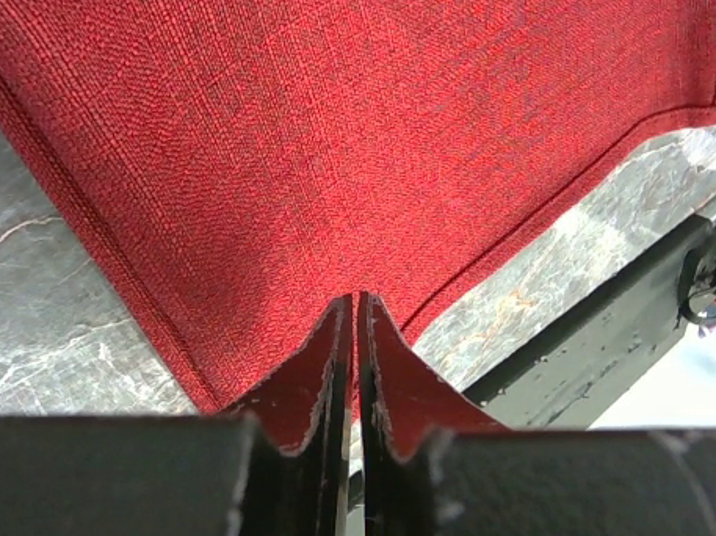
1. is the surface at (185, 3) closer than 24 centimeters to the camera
yes
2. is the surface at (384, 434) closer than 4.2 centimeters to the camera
no
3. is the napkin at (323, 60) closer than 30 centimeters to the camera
yes
